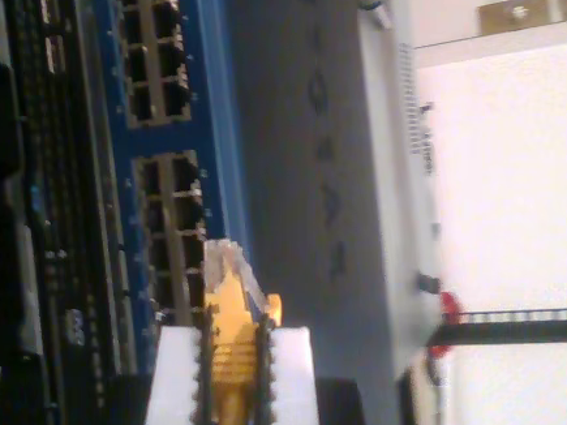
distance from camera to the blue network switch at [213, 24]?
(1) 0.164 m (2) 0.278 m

(2) 0.278 m

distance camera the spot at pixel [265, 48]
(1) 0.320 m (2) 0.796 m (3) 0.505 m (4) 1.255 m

(1) 0.320 m

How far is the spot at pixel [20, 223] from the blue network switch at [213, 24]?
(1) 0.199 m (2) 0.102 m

(2) 0.102 m

